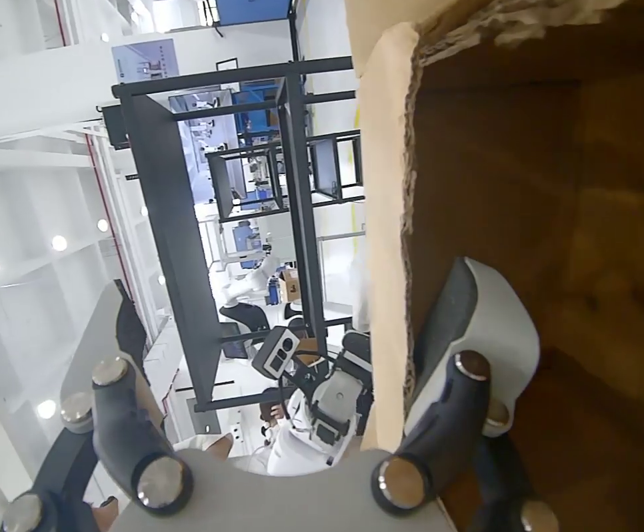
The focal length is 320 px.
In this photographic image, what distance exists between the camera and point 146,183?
2.130ft

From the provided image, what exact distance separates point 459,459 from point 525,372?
29 mm

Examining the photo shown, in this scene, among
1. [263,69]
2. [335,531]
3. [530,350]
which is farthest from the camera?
[263,69]

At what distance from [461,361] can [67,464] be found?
0.093m

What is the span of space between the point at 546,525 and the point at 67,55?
4492mm

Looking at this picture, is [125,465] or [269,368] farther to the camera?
[269,368]

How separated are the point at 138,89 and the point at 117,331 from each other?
2.223 feet

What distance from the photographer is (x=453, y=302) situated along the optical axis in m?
0.095

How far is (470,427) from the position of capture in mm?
70

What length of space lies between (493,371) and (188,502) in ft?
0.232

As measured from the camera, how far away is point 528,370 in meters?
0.081

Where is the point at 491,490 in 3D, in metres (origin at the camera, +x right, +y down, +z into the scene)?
(0.039, 0.052, 0.078)

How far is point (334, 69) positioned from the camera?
0.650 metres

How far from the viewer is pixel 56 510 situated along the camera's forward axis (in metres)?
0.061

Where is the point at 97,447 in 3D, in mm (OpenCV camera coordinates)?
(-47, 39, 65)

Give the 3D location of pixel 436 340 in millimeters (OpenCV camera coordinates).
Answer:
(32, 22, 94)

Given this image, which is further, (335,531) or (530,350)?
(530,350)

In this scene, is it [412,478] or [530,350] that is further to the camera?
[530,350]

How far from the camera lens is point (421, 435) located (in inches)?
2.72

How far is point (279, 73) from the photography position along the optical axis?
63.3 centimetres

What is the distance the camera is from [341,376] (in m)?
0.375

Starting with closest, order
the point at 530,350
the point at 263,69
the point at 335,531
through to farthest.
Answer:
the point at 335,531, the point at 530,350, the point at 263,69
